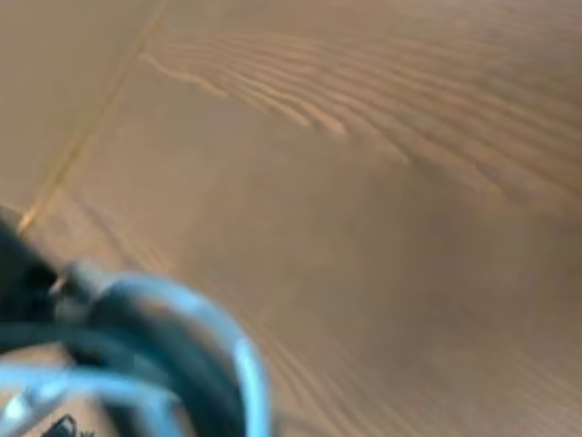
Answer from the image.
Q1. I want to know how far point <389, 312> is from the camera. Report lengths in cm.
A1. 44.1 centimetres

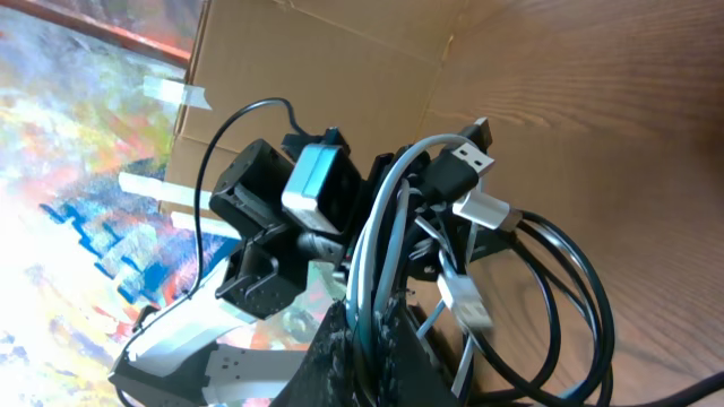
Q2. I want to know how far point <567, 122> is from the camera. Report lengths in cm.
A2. 48.5 centimetres

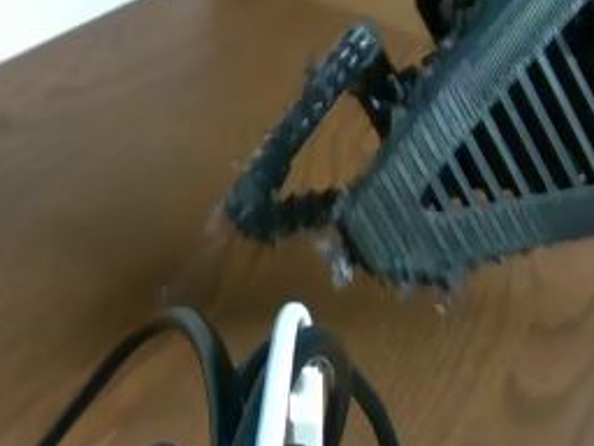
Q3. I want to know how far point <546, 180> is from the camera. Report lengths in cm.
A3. 14.7 centimetres

